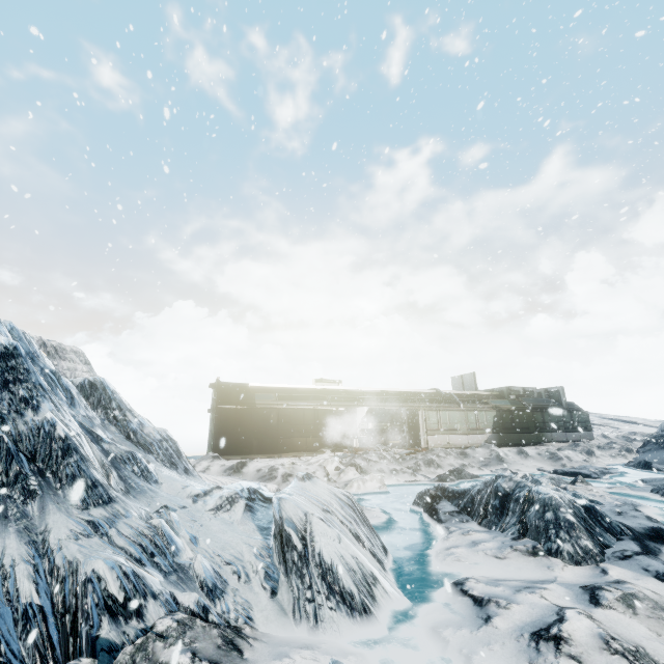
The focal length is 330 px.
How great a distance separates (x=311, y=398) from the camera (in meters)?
27.0

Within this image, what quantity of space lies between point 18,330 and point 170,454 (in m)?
4.76

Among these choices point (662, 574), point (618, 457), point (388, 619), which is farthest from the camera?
point (618, 457)

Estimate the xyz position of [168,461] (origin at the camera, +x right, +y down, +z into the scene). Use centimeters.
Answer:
(-411, 325, 835)

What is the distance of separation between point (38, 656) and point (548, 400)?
34.1 m

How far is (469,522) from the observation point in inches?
341

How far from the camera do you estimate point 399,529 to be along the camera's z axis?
914 cm

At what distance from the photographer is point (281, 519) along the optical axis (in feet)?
17.2

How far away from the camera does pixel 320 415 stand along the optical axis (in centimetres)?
2125

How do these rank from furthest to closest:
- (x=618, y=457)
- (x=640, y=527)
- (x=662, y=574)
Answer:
1. (x=618, y=457)
2. (x=640, y=527)
3. (x=662, y=574)

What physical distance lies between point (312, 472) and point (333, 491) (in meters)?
8.20

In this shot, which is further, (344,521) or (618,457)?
(618,457)

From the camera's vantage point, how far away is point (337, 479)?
47.7 feet

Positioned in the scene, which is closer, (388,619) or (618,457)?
(388,619)

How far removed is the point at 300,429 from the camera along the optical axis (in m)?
20.6

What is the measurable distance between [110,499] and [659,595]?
26.3 ft

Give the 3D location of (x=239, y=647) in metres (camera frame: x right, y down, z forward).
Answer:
(-1.01, 3.43, 3.60)

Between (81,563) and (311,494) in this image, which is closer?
(81,563)

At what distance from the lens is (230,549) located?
5312 millimetres

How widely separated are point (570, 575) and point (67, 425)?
865 cm

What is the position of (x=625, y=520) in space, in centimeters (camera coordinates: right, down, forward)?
(680, 437, 771)

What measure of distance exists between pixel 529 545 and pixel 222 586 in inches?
222

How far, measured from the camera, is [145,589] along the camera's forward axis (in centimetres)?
372
